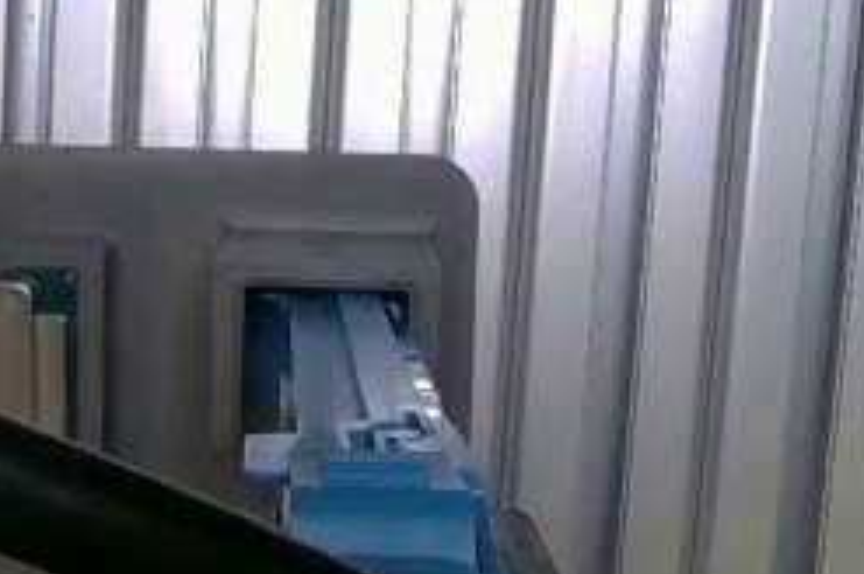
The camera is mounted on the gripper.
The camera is 27.3 centimetres above the table.
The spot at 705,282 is 0.0 centimetres above the table.
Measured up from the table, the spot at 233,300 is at 4.0 centimetres.
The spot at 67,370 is 2.0 centimetres above the table.
